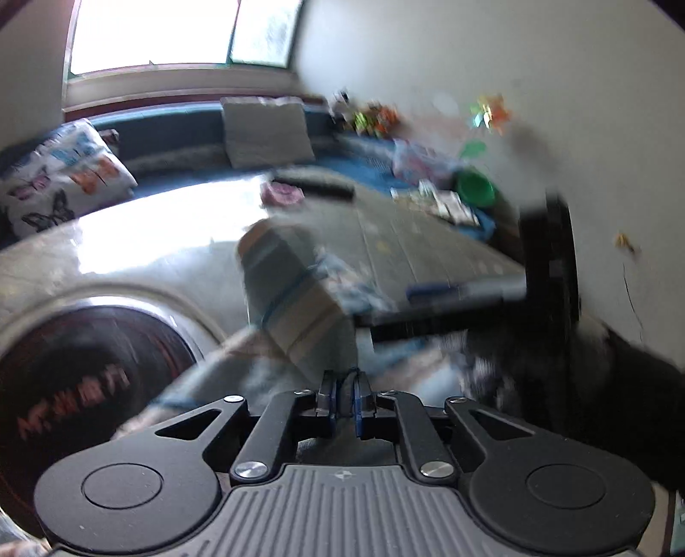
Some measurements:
Along the viewing direction, how far away is the dark round inset at pixel (76, 377)? Use mm. 179
In this photo, does pixel (501, 302) lie less than 400 mm from the point the shot was taken from? Return a boolean. true
Which has the larger depth value, pixel (379, 371) or pixel (397, 62)? pixel (397, 62)
What is the true 3D distance from the dark round inset at pixel (76, 377) to pixel (136, 331)? Use mm. 71
I want to know how far pixel (280, 265) is from the camera. Use mm. 156
Which is closest to the camera between pixel (136, 331) and pixel (242, 212)? pixel (136, 331)
please estimate depth for pixel (514, 199)
Use mm. 1610
What's the spatial distance between pixel (379, 371) and pixel (514, 199)? Use mm. 1785
